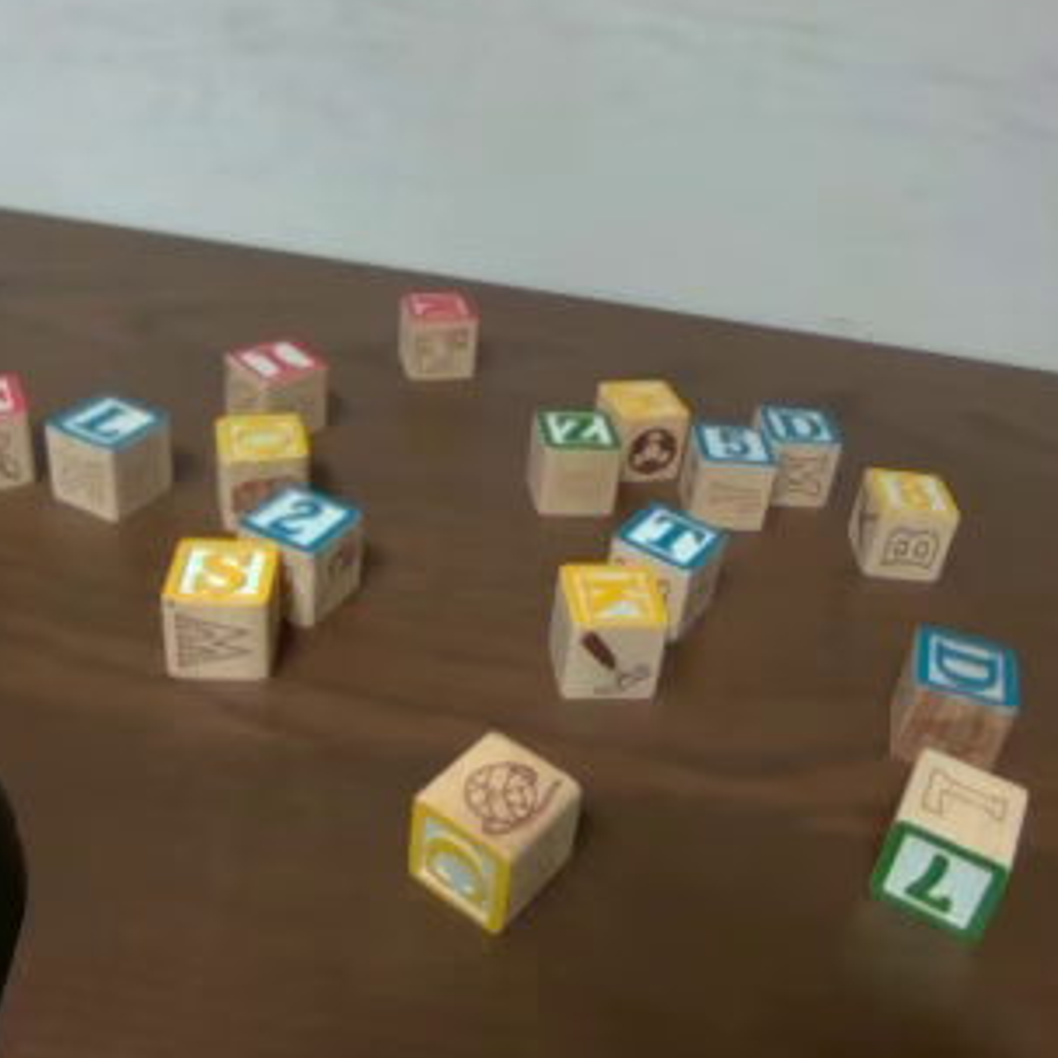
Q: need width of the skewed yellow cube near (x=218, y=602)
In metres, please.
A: Close to 0.031 m.
